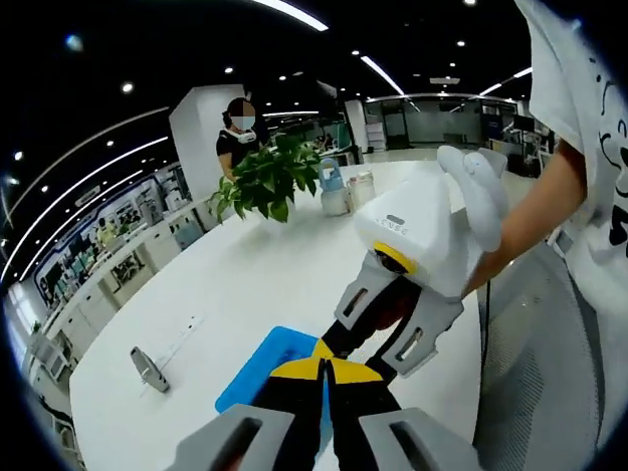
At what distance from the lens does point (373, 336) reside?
30.0 centimetres

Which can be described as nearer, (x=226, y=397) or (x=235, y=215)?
(x=226, y=397)

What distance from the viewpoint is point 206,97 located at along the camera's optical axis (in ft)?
7.16

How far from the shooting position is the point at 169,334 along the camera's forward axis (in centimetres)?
40.8

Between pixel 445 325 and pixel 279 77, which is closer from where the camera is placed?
pixel 445 325

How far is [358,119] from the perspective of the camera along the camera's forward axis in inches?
218.07

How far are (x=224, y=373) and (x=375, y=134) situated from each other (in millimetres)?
6651

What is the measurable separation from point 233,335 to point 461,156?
1.471ft

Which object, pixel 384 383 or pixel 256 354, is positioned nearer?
pixel 384 383

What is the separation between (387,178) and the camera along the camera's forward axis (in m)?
1.07

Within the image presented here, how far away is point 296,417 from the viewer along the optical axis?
0.05m

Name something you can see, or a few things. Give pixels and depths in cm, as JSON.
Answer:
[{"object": "potted plant", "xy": [264, 179], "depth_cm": 58.7}]

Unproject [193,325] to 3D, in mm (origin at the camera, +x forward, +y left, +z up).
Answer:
(425, 302, -214)

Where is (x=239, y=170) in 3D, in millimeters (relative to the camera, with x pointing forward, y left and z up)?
(638, 243, 215)

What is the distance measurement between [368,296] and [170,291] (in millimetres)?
727

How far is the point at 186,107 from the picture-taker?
2153 millimetres

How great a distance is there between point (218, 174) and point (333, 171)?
236.2cm

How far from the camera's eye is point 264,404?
0.187ft
